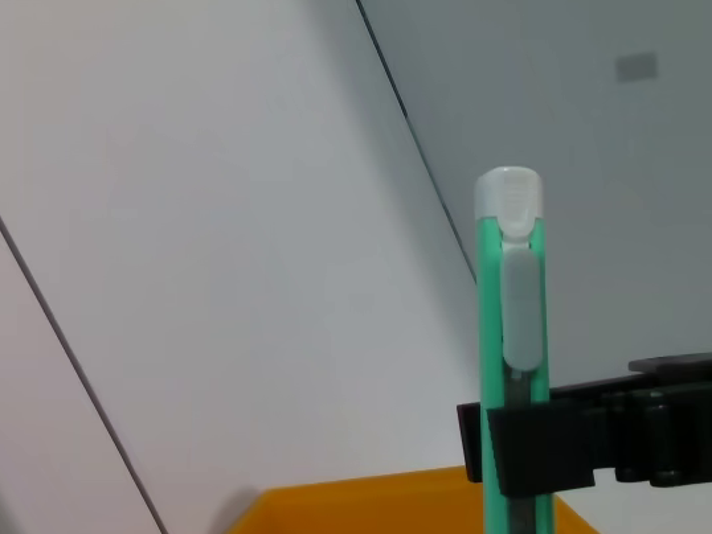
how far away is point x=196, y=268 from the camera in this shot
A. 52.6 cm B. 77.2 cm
A. 52.6 cm
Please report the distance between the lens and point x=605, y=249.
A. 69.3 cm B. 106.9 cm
A. 69.3 cm
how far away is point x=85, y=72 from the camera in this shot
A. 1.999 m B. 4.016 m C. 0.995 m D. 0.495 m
D. 0.495 m
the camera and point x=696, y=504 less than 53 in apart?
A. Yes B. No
A. Yes
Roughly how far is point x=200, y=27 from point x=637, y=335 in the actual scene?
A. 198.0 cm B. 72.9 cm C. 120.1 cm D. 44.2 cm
D. 44.2 cm
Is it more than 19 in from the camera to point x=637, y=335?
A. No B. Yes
B. Yes
